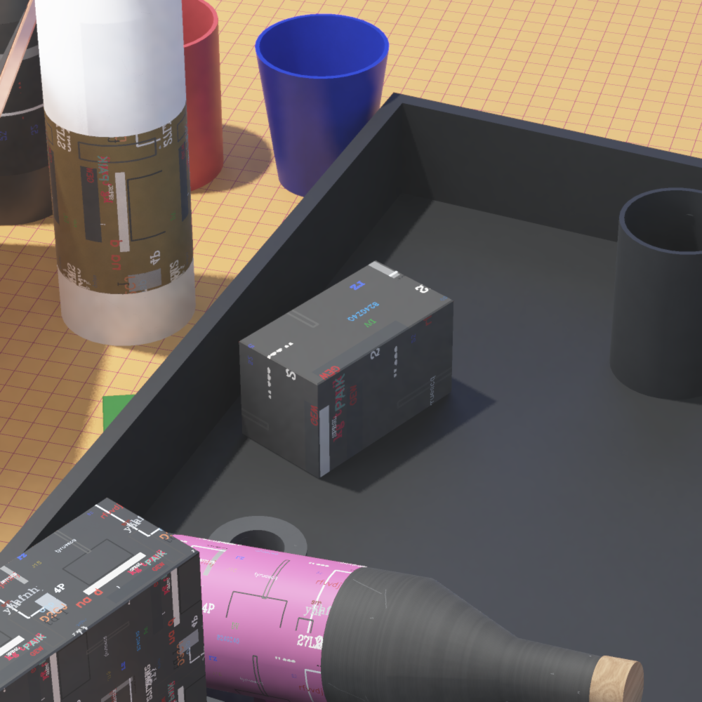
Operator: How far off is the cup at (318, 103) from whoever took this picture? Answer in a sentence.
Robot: The cup at (318, 103) sits 173 centimeters from the camera.
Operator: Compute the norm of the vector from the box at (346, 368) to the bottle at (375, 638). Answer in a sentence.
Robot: As the crow flies, the box at (346, 368) to the bottle at (375, 638) is 27 centimeters.
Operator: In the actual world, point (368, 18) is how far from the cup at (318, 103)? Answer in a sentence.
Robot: The segment joining point (368, 18) and the cup at (318, 103) has a length of 29 centimeters.
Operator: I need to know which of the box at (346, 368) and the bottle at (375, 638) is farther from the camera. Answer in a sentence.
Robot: In terms of distance to the camera, between the box at (346, 368) and the bottle at (375, 638) the larger belongs to the box.
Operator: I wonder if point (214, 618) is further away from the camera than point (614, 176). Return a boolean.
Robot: False
